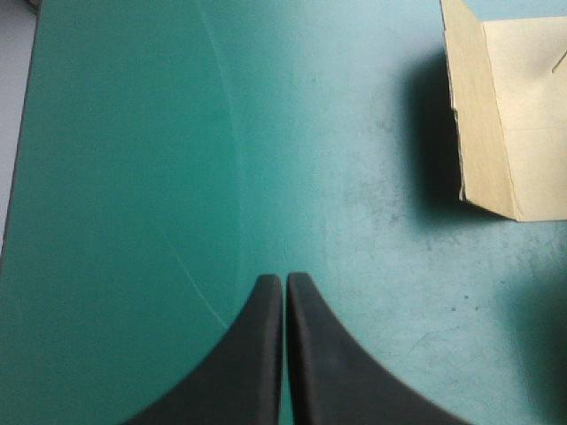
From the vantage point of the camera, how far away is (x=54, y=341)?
13.37 inches

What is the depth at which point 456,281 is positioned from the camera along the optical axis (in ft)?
1.098

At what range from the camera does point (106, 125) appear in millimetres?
386

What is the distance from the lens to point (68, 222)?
36.4 centimetres

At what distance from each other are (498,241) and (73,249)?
33.6 centimetres

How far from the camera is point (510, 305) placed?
0.329m

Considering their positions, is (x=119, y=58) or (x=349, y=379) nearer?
(x=349, y=379)

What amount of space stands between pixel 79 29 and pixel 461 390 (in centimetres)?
44.3

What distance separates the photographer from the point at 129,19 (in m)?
0.413

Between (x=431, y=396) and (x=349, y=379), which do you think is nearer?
(x=349, y=379)

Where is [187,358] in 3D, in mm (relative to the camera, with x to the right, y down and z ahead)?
(-70, 126, 331)

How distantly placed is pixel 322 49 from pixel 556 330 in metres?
0.290

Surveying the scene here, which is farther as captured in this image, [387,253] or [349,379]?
[387,253]

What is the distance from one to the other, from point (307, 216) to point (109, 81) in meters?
0.217

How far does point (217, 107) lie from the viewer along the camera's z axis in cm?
38.3

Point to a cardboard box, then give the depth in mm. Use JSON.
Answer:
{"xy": [519, 115], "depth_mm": 361}

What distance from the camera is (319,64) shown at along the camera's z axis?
0.388 metres

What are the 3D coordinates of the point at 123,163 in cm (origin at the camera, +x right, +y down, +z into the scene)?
(-13.3, -2.3, 37.5)
